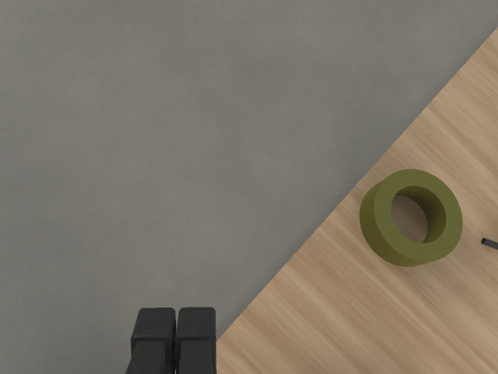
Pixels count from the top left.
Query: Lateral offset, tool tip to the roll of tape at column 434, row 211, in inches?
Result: From here, 5 in right.
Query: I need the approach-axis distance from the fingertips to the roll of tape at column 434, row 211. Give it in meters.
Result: Looks like 0.15 m.
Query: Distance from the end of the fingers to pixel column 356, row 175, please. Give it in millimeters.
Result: I estimate 195 mm.
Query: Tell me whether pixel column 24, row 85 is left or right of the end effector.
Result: From what I can see, left.
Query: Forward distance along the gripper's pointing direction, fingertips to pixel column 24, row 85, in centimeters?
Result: 17 cm along the approach axis.
